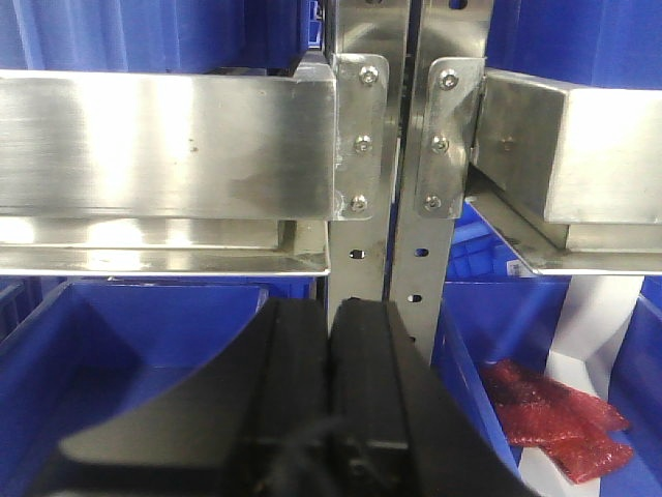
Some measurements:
Between point (254, 255) and point (464, 152), the one lying at greater depth is point (464, 152).
Seen from the camera, of point (444, 50) and point (121, 260) the further one is point (444, 50).
The vector from point (640, 152) to point (320, 266) has a length of 16.8 cm.
Seen from the camera, point (186, 319) lies at a depth of 90.8 cm.
